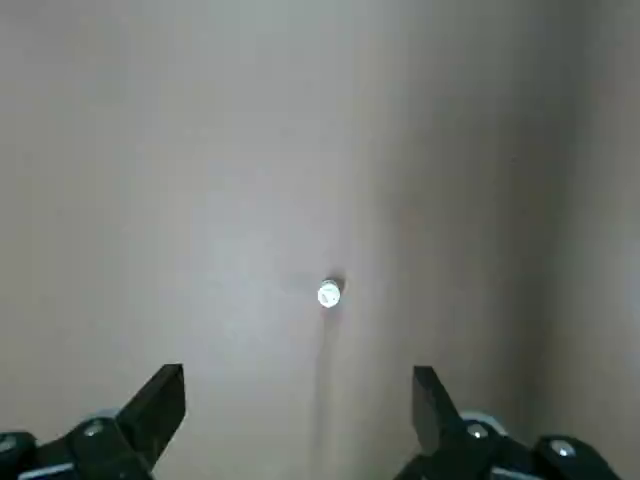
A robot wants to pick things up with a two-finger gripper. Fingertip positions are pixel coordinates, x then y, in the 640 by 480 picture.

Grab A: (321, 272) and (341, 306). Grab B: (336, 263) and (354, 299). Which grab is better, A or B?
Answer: A

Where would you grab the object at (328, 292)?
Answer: [[312, 291], [345, 290]]

